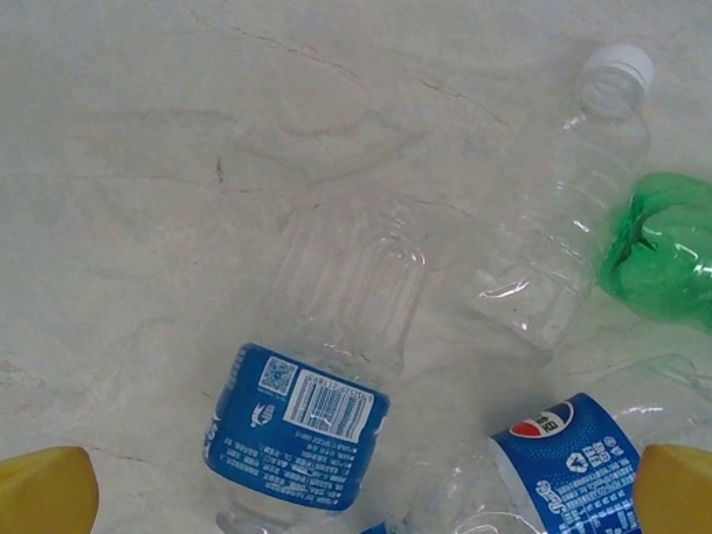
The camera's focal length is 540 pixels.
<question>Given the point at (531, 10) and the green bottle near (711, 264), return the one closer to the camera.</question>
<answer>The green bottle near (711, 264)</answer>
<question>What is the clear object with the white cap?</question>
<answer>An empty plastic bottle</answer>
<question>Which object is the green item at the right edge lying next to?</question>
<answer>The clear bottle with a white cap</answer>
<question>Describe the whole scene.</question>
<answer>Several plastic bottles lie on a pale, marbled surface with faint cracks or veins. Most are clear, some with blue labels, and one at the right edge is green. Two yellow gripper tips show at the lower left and lower right corners.</answer>
